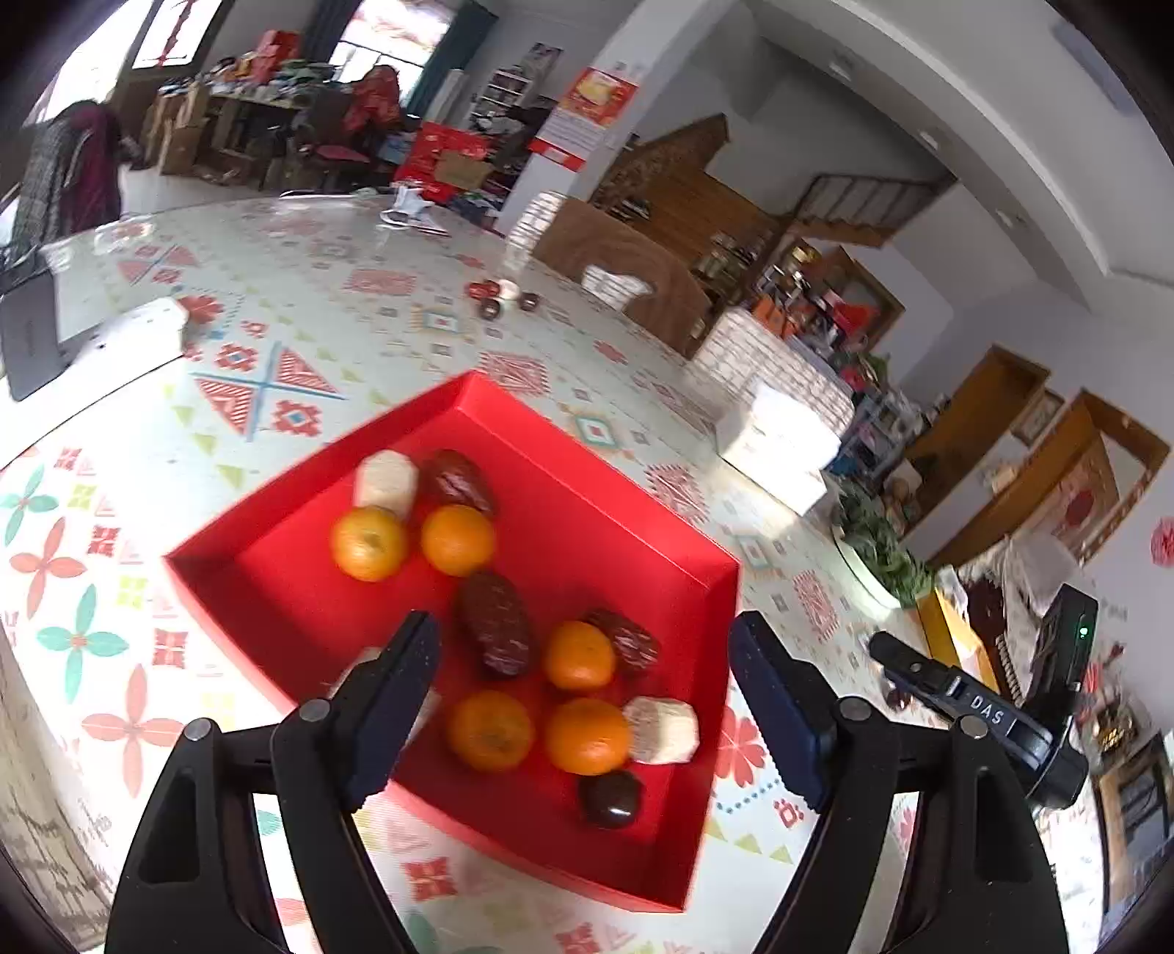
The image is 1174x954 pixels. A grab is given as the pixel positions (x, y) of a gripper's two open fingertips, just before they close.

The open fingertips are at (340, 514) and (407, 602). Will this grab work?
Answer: Yes

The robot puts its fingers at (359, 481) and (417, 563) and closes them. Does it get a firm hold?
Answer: No

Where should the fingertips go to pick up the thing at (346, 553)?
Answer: [[311, 542], [423, 576]]

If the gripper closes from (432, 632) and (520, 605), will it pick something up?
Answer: Yes

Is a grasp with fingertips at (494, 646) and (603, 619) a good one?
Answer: No

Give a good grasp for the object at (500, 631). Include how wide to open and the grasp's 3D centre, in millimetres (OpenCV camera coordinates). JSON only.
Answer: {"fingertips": [[426, 643], [541, 629]], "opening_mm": 59, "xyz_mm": [-45, 65, 196]}

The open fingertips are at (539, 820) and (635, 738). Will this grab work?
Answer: Yes

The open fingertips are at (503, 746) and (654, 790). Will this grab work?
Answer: No

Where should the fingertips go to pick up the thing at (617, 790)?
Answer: [[530, 787], [632, 754]]

